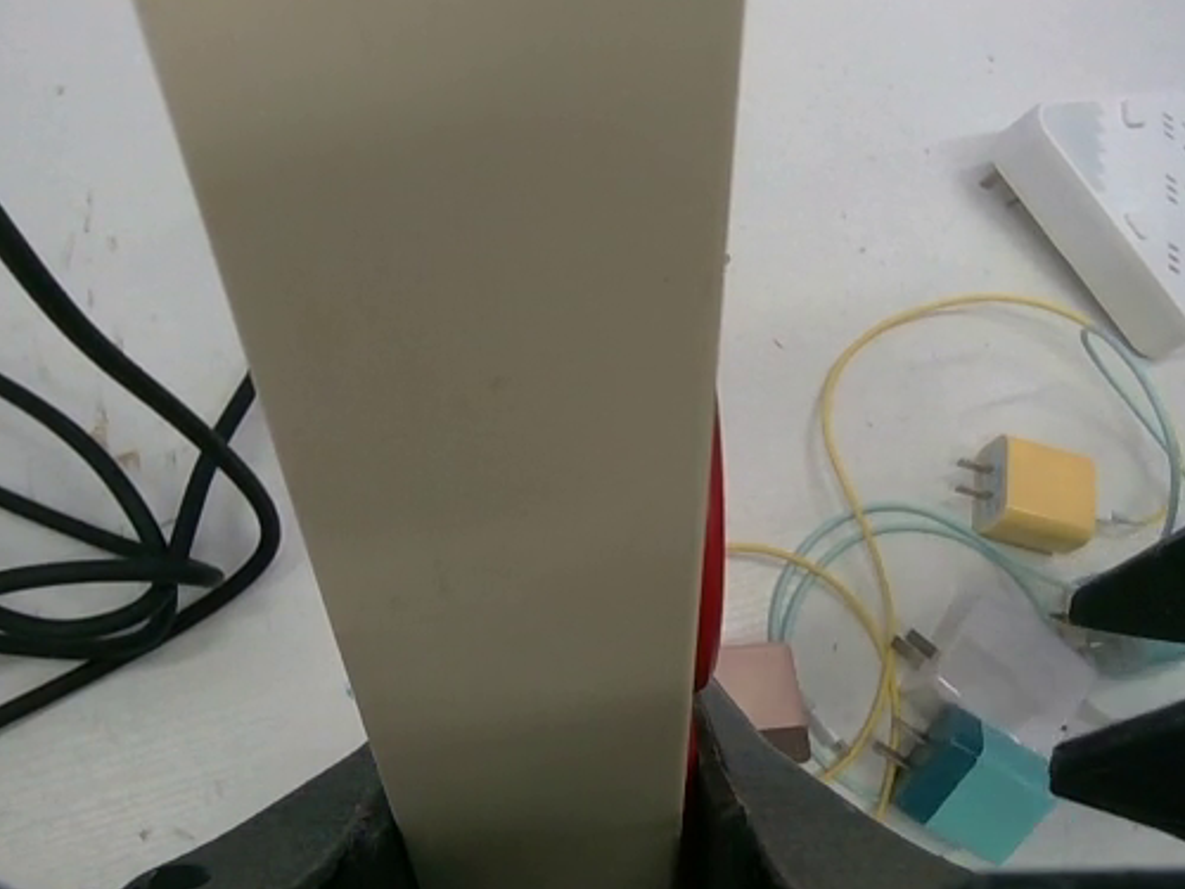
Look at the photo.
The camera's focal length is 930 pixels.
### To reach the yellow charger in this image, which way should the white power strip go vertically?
down

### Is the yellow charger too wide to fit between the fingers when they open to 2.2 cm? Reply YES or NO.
YES

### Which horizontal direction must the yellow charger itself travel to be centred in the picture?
left

